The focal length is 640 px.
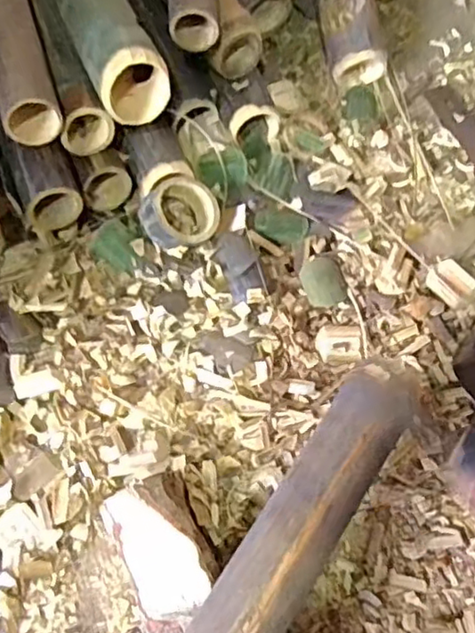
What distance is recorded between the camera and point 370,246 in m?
0.705

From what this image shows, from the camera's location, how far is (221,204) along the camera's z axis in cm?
72.9

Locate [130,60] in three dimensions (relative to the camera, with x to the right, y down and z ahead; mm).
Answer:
(-97, -229, 610)

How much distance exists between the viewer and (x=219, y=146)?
739 mm

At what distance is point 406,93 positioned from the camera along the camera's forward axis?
2.688 feet

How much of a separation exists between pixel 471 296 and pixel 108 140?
0.414m

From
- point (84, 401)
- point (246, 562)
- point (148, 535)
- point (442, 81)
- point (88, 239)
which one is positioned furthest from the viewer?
point (442, 81)

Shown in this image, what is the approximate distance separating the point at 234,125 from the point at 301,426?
1.157 feet

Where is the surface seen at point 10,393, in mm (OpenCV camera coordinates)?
(-224, 78, 628)

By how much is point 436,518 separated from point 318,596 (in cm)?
13.5

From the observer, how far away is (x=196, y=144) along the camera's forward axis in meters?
0.742

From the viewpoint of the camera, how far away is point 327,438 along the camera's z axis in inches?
19.86

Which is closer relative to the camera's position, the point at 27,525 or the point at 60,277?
the point at 27,525

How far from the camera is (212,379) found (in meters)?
0.643

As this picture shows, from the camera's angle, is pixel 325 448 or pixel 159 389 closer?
pixel 325 448

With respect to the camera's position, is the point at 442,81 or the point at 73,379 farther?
the point at 442,81

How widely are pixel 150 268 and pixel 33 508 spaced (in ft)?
0.903

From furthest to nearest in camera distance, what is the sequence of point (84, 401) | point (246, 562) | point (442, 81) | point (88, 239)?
point (442, 81) → point (88, 239) → point (84, 401) → point (246, 562)

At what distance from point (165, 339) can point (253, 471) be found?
165 millimetres

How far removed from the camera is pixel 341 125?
80.3 centimetres

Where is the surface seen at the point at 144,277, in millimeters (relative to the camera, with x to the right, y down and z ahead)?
(-100, -40, 699)

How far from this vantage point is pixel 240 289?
0.678m

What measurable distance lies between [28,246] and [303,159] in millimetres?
331
